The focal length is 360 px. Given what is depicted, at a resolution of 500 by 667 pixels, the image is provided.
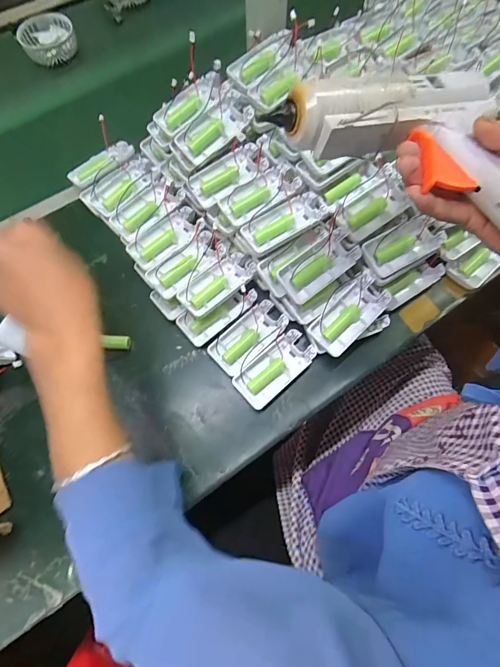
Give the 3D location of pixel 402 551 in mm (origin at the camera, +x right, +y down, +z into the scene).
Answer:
(90, 129, 210)

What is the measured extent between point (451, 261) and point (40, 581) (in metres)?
0.55

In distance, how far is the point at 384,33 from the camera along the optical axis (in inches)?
17.70

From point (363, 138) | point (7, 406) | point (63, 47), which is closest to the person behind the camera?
point (363, 138)

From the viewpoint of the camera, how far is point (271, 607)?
0.629ft

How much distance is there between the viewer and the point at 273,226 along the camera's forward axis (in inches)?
15.35

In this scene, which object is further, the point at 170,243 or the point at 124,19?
the point at 124,19

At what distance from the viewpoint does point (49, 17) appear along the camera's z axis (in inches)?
23.40

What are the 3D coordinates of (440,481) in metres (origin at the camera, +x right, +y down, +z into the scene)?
(0.119, 0.092, 0.221)

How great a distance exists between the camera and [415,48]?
0.44 m

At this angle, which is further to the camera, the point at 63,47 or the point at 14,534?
the point at 63,47

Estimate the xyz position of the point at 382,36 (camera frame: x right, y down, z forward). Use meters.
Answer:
(0.169, -0.380, 0.455)

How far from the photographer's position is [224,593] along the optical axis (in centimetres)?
20.2

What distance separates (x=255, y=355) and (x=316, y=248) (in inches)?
5.38

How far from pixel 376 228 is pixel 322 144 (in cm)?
18.7

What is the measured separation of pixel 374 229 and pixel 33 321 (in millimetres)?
344

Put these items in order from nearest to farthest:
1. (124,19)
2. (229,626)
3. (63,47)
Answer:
(229,626), (63,47), (124,19)

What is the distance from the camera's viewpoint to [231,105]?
0.42 m

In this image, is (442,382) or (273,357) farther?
(442,382)

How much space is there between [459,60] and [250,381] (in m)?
0.47

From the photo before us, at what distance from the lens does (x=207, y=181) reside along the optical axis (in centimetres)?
41.9

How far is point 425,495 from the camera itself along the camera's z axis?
0.727ft

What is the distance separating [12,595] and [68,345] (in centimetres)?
25.9
